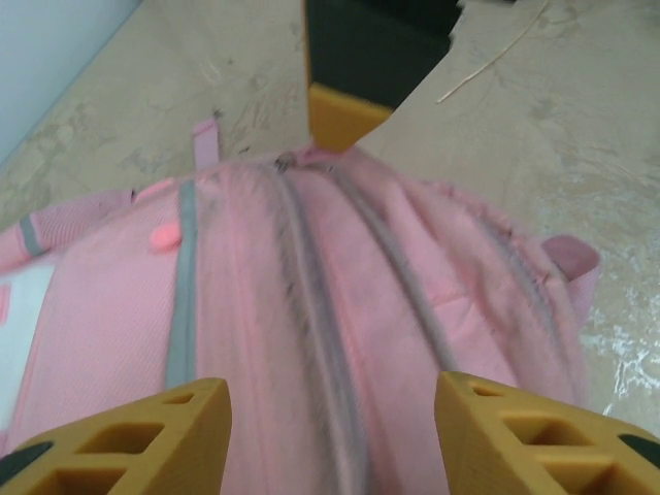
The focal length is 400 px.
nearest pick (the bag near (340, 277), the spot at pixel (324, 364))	spot at pixel (324, 364)
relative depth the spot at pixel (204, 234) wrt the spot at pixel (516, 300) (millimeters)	31
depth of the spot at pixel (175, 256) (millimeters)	192
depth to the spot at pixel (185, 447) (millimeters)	68
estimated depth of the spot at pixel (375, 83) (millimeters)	157
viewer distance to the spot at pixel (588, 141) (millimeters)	285
